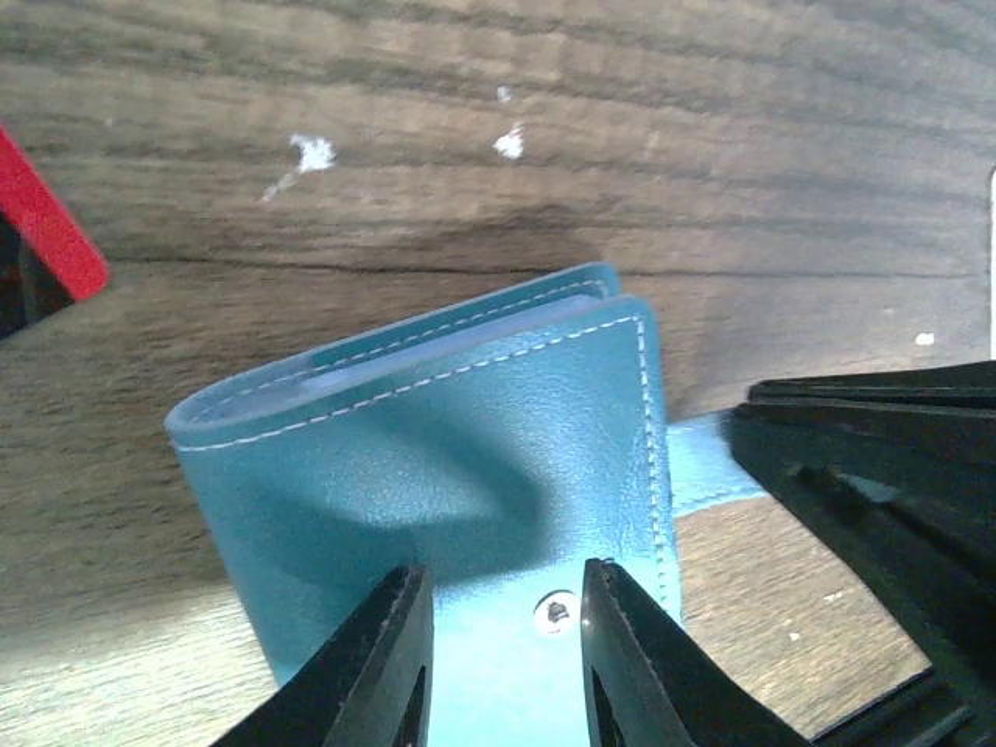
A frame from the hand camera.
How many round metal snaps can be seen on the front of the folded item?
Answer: There is one round metal snap.
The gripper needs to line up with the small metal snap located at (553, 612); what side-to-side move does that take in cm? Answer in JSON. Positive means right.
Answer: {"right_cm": 0.8}
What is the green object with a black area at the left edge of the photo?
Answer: It's red, not green; only a red strip beside black is visible.
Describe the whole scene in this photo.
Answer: A blue, leather-like folded case with pale stitching and a metal snap rests on a brown wood-grain surface marked with a few white specks. Black gripper fingers reach in from the bottom, and another dark object comes in from the right. Part of a red and black object shows at the left edge.
